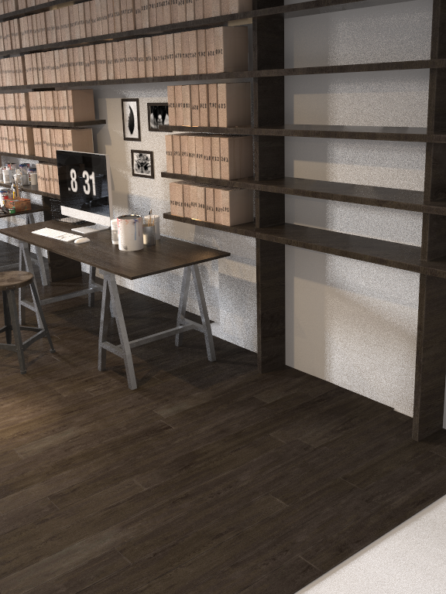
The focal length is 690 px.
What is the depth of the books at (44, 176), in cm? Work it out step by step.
Opposite edges: (43, 163), (44, 192)
True span ~ 22.8 cm
Apparent span = sqrt((44 - 43)**2 + (192 - 163)**2) = 29 px
Distance = focal length * true span / apparent span = 690 * 22.8 / 29 = 542.5 cm
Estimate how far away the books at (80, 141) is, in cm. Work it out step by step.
Opposite edges: (63, 139), (92, 139)
True span ~ 21.4 cm
Apparent span = 92 - 63 = 29 px
Distance = focal length * true span / apparent span = 690 * 21.4 / 29 = 509.2 cm
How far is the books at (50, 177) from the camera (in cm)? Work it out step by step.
Opposite edges: (50, 164), (52, 194)
True span ~ 23.0 cm
Apparent span = sqrt((52 - 50)**2 + (194 - 164)**2) = 30 px
Distance = focal length * true span / apparent span = 690 * 23.0 / 30 = 529.0 cm
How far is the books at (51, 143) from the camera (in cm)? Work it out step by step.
Opposite edges: (52, 128), (52, 158)
True span ~ 22.9 cm
Apparent span = 158 - 128 = 30 px
Distance = focal length * true span / apparent span = 690 * 22.9 / 30 = 526.7 cm
